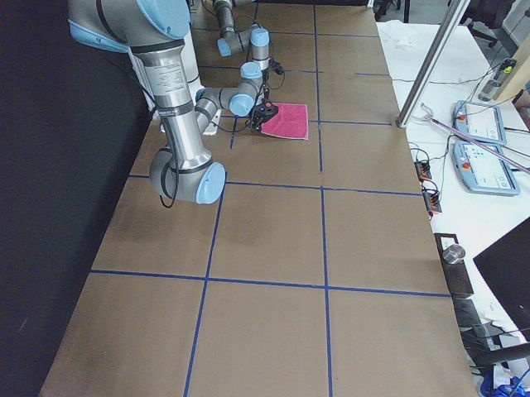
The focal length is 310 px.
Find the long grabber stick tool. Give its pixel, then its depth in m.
(431, 116), 1.618 m
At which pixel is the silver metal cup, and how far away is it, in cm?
(455, 253), 108.7 cm
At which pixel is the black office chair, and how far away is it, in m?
(485, 16), 3.010 m
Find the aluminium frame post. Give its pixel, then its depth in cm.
(456, 13), 101.4 cm
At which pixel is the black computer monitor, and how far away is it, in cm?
(506, 263), 87.9 cm
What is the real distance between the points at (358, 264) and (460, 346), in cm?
36.0
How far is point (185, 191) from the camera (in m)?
0.825
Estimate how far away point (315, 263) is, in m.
1.053
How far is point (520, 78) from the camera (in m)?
1.601
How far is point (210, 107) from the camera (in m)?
1.067
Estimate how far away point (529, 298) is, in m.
0.829
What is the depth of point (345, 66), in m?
1.723
